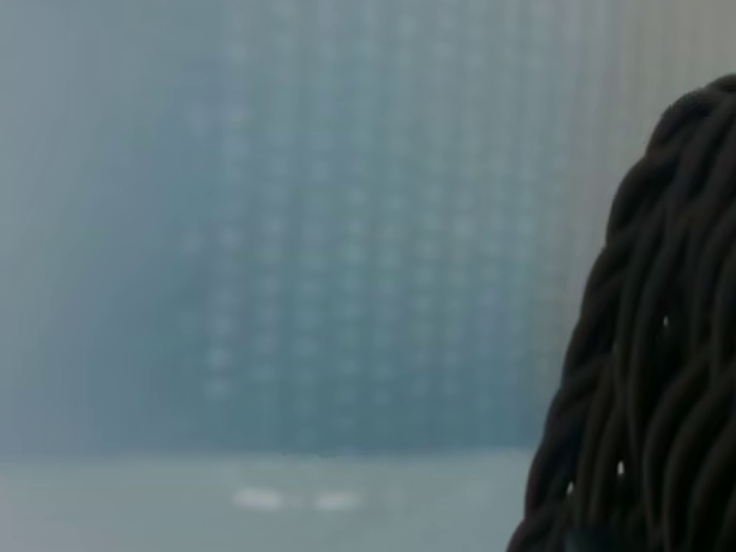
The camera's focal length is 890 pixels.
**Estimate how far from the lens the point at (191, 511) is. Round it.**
About 0.22 meters.

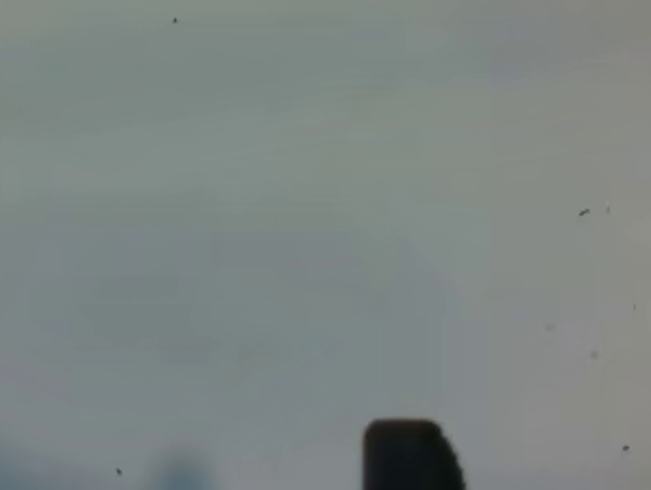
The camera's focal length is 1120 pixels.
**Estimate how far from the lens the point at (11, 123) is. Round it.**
About 0.34 meters.

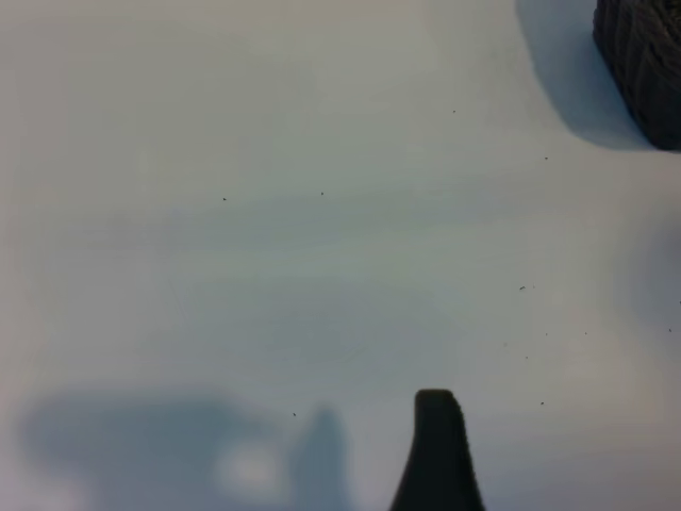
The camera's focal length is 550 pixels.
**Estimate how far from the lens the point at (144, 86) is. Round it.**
About 0.41 meters.

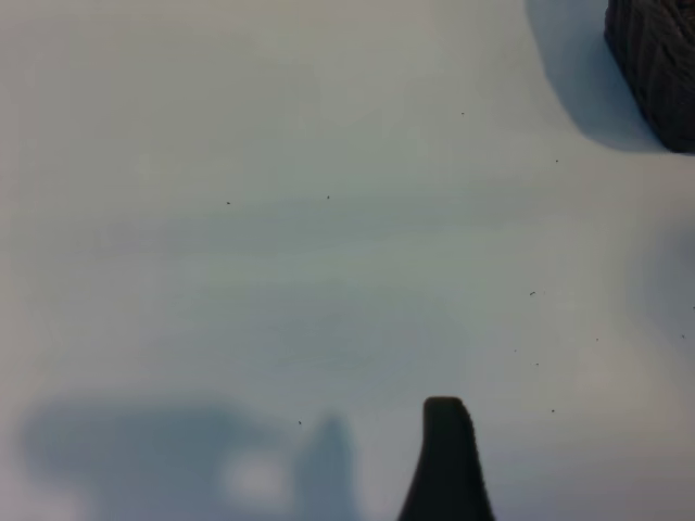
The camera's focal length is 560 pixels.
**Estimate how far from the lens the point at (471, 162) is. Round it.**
About 0.38 meters.

